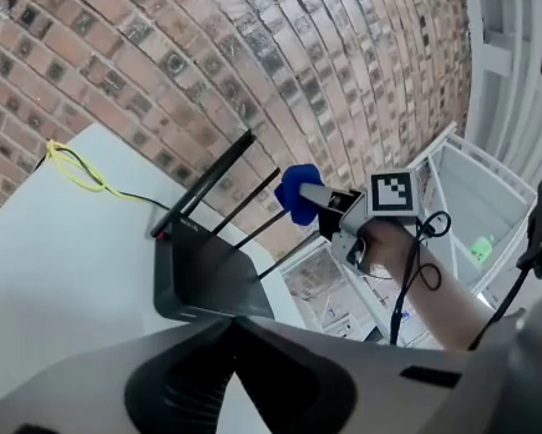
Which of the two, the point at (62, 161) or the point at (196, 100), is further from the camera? the point at (196, 100)
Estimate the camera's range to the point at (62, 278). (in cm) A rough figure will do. 11 cm
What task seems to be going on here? Handling a router's antennas
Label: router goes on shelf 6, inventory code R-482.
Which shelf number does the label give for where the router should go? The label says the router should go on shelf 6.
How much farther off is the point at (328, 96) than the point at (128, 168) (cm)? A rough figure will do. 20 cm
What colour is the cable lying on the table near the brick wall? Yellow and black
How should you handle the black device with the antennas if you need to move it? Hold it by its solid body rather than its antennas, and avoid tugging any cable attached to it.
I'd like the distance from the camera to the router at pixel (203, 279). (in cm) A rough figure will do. 25 cm
